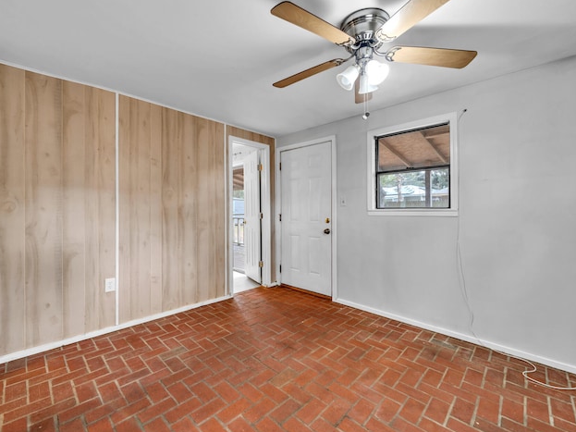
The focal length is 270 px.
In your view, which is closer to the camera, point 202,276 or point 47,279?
point 47,279

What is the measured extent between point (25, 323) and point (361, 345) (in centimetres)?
287

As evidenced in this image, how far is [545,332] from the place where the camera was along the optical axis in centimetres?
215

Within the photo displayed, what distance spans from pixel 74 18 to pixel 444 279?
3.53m

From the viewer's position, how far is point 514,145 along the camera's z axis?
226 cm

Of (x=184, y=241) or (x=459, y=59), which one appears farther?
(x=184, y=241)

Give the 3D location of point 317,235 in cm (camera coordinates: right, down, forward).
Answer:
(42, 27, 377)

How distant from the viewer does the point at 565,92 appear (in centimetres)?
205

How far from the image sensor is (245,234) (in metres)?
4.63

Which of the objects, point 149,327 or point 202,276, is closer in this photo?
point 149,327

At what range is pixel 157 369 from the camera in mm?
2073

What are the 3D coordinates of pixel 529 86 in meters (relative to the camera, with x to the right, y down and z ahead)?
(1.98, -1.07, 2.18)

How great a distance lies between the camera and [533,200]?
7.19ft

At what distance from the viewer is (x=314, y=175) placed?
3781 mm

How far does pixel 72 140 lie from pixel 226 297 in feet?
8.00

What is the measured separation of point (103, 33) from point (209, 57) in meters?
0.68

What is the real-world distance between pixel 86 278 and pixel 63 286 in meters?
0.17

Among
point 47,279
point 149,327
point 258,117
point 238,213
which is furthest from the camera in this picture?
point 238,213

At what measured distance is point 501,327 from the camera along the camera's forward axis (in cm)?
234

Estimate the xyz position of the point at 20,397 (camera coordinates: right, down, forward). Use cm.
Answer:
(-175, 119, 176)

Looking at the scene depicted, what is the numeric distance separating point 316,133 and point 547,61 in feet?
7.61

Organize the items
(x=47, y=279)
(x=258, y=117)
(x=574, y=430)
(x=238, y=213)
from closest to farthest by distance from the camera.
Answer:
(x=574, y=430)
(x=47, y=279)
(x=258, y=117)
(x=238, y=213)

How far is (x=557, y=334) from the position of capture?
2105 mm
